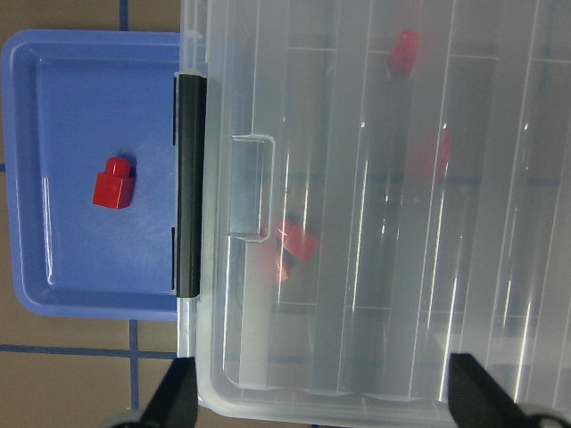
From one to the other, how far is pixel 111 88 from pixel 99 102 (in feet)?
0.08

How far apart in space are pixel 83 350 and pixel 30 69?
0.36 meters

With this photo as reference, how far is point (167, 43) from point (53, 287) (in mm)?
341

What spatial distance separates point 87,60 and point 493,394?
528 mm

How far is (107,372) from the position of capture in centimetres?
56.3

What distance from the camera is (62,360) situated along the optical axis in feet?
1.84

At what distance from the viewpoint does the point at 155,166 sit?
507 millimetres

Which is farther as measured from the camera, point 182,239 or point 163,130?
point 163,130

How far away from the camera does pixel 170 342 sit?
54.8 cm

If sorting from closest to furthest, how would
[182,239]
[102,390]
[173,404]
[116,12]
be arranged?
[173,404]
[182,239]
[116,12]
[102,390]

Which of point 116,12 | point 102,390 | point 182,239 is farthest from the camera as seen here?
point 102,390

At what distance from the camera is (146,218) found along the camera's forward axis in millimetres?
518

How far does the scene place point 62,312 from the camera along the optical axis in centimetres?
52.3

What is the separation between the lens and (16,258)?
19.96 inches

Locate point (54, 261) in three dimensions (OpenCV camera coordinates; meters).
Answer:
(-0.305, 0.061, 0.533)

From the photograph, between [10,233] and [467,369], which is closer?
[467,369]

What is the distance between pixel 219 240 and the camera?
30.0 centimetres

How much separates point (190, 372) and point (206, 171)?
173 mm

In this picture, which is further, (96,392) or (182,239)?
(96,392)

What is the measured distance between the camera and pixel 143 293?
21.12 inches

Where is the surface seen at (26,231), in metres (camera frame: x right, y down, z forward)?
(-0.326, 0.021, 0.508)

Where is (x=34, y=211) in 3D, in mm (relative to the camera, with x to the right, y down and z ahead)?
(-319, -3, 513)

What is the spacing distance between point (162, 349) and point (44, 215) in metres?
0.23
